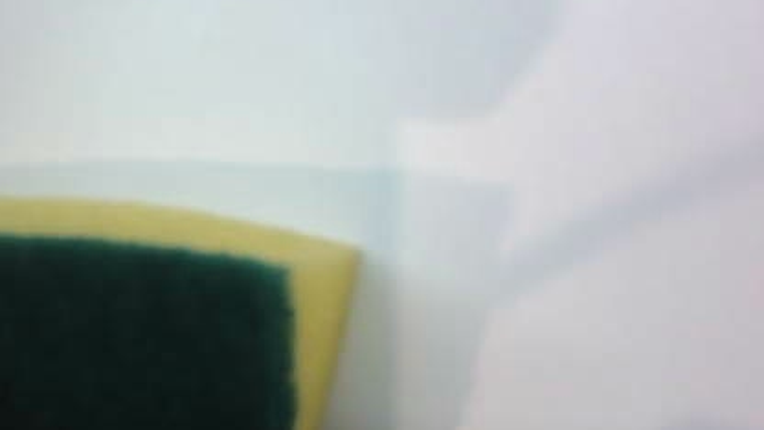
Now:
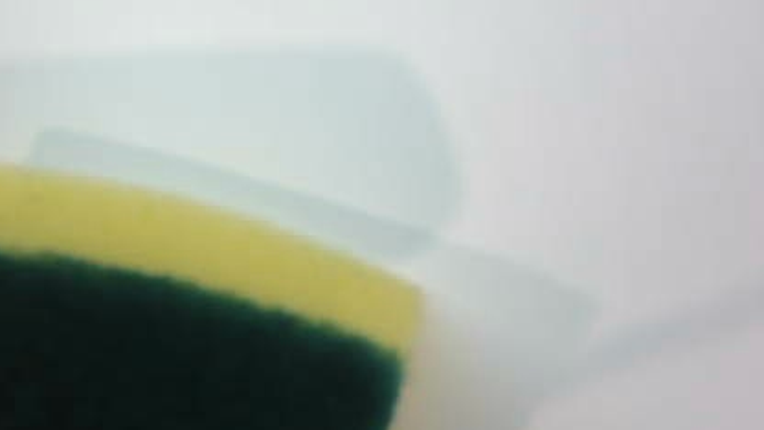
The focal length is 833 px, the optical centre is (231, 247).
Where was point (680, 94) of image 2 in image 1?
out of view
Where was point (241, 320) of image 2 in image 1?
moved
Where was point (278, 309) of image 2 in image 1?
moved
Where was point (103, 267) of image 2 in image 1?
moved
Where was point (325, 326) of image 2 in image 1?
moved
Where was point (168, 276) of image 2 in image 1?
moved
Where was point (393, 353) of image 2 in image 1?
moved
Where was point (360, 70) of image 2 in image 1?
out of view
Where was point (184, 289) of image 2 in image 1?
moved
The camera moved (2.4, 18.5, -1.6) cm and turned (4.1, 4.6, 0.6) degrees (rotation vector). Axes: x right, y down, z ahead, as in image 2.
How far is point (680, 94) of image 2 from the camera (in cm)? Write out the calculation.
Same point in image 1: out of view, so can't triangulate
Estimated depth: about 8.6 cm
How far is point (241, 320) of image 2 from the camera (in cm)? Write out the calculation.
Same point in image 1: it moved, so can't triangulate
Estimated depth: about 8.4 cm
